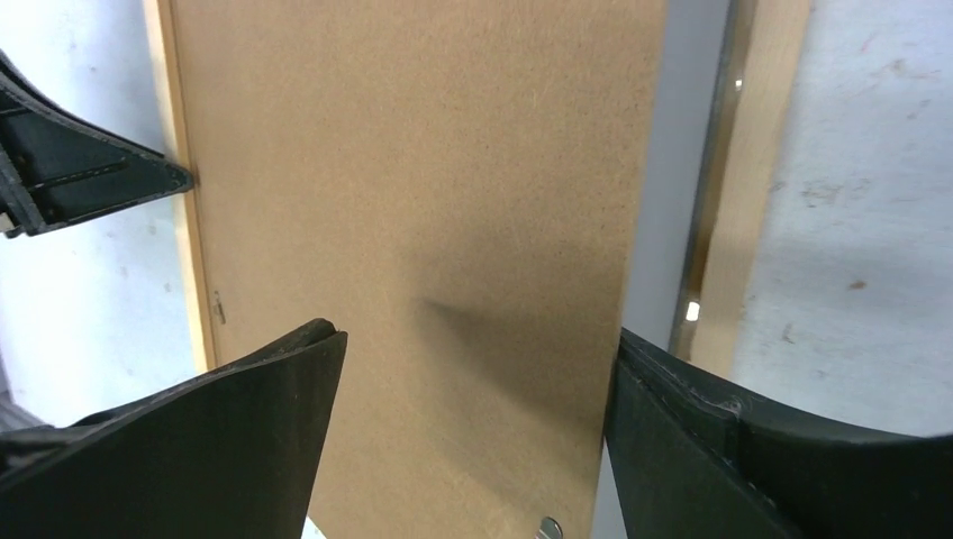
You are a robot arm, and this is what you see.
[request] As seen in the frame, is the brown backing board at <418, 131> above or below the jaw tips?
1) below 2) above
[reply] 2
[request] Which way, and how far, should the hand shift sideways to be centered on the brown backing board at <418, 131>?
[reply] left: 14 mm
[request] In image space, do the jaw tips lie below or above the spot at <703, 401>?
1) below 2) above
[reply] 2
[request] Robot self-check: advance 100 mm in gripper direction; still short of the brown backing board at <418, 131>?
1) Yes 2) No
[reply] 2
